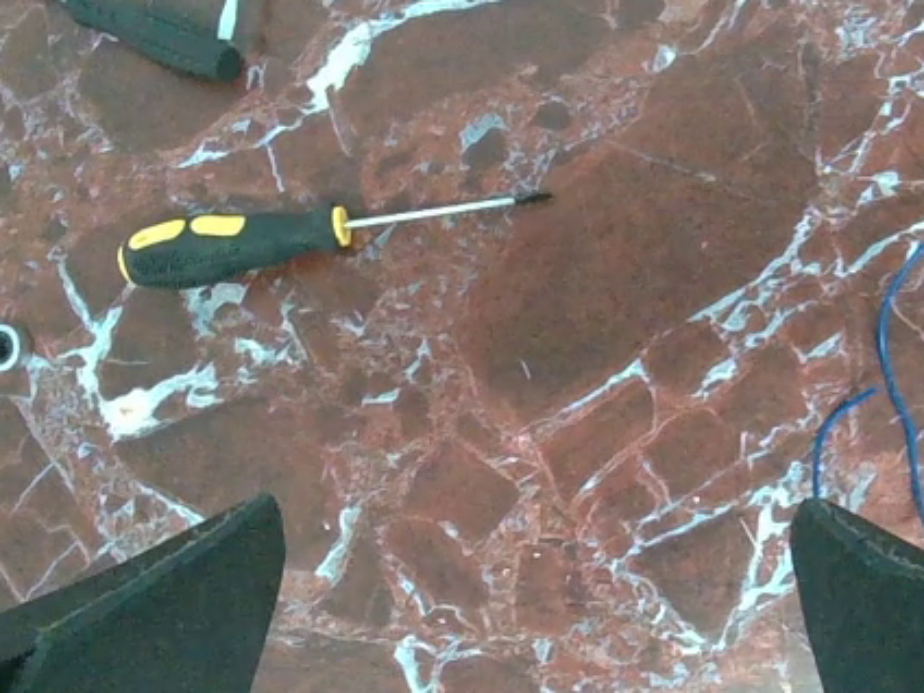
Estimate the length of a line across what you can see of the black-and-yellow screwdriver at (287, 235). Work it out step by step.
Real size ~ 15.6 cm
Edges: (121, 263), (546, 192)
Size in the image = sqrt((546 - 121)**2 + (263 - 192)**2) = 431 px
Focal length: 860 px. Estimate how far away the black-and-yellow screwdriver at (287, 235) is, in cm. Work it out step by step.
Distance = focal length * real size / size in the image = 860 * 15.6 / 431 = 31.1 cm
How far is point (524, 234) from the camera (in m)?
0.304
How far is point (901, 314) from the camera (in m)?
0.280
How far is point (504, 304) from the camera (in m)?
0.304
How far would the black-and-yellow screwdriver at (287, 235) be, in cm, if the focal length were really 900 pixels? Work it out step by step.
Distance = focal length * real size / size in the image = 900 * 15.6 / 431 = 32.6 cm
